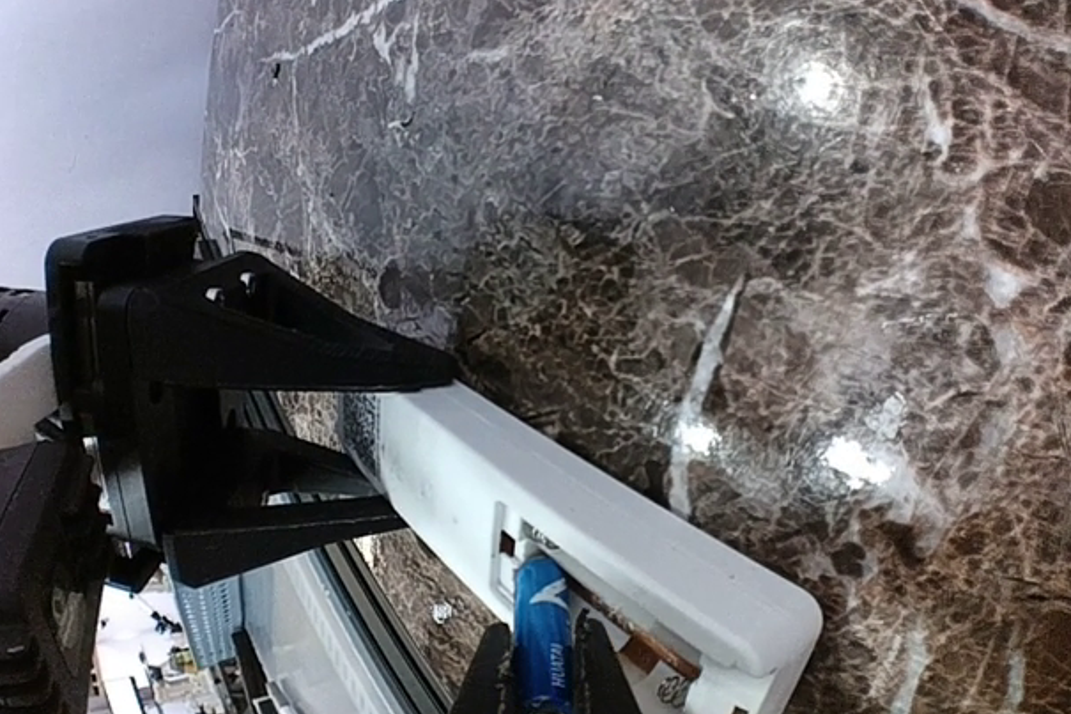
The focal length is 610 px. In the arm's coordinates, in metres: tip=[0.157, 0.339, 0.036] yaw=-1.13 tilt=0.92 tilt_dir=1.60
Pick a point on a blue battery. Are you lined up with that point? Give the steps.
Blue battery: at (544, 636)
Spot straight below the gripper: (543, 646)
Error right in the picture ≈ 0.002 m
Error up in the picture ≈ 0.004 m
Picture right, in the arm's axes = (cos(yaw), sin(yaw)) = (cos(-1.13), sin(-1.13)) = (0.427, -0.904)
Picture up, in the arm's axes = (-sin(yaw), cos(yaw)) = (0.904, 0.427)
Move = error right × picture right + error up × picture up = 0.002 × (0.427, -0.904) + 0.004 × (0.904, 0.427) = (0.004, 0.000) m
New position = tip + move = (0.157, 0.339) + (0.004, 0.000) = (0.161, 0.339) m
Distance to move = √(0.004² + 0.000²) = 0.004 m
Lined up (within 0.02 m)? 0.004 < 0.02, so yes
